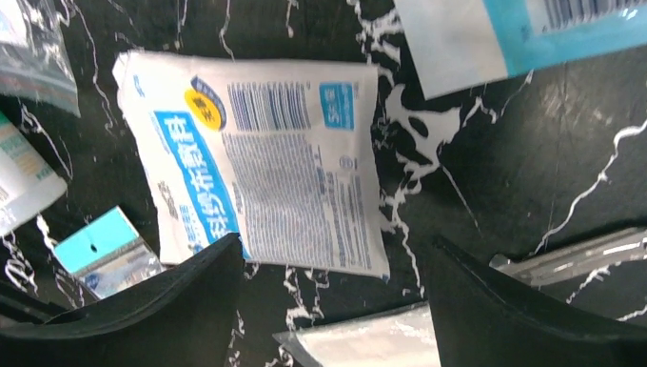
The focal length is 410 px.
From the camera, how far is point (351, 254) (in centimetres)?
16.6

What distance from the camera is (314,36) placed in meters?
0.142

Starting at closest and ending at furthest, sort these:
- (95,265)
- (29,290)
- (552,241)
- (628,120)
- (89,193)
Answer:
(628,120) → (552,241) → (89,193) → (95,265) → (29,290)

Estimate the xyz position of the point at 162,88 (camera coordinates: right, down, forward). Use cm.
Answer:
(-5.8, -3.4, 15.1)

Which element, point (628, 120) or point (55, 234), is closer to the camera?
point (628, 120)

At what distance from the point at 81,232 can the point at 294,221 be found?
152 mm

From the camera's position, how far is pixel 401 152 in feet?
0.512

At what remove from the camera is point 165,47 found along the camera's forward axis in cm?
16.3

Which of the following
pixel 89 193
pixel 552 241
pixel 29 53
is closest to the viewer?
pixel 552 241

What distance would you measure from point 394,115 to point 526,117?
4.4 centimetres

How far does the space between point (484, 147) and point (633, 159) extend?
4.7cm

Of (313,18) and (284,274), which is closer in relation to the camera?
(313,18)

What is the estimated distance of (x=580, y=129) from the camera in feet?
0.430

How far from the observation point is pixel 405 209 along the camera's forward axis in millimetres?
170

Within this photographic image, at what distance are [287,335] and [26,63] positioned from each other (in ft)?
0.610

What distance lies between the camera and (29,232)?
0.272m

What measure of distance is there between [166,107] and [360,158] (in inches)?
3.00

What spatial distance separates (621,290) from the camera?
160 mm

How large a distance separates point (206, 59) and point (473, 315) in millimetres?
116

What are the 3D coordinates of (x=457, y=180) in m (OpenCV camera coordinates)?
(0.051, -0.001, 0.155)

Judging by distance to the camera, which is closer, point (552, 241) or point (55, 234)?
point (552, 241)

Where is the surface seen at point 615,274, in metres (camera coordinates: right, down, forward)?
(0.115, 0.036, 0.157)

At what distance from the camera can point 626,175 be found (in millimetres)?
135
